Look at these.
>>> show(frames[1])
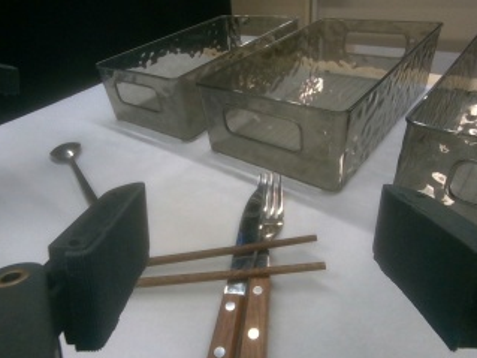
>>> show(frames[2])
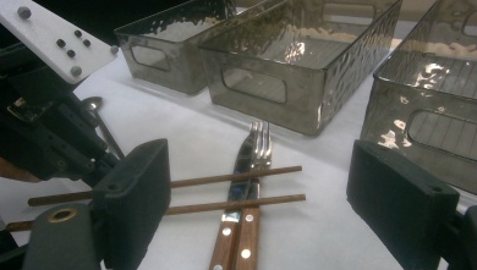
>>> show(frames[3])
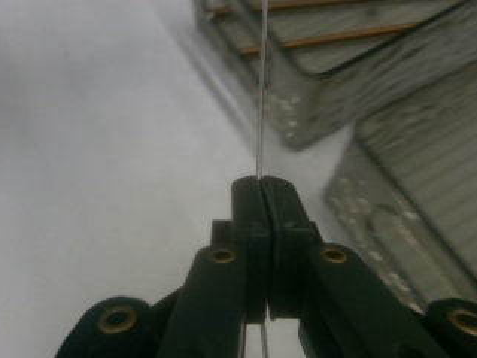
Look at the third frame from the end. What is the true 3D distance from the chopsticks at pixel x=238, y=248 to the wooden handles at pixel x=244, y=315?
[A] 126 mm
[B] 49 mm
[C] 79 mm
[B]
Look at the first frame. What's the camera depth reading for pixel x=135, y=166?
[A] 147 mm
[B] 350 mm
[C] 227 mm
[B]
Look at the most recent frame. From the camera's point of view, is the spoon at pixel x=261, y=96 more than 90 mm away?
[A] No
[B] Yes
[B]
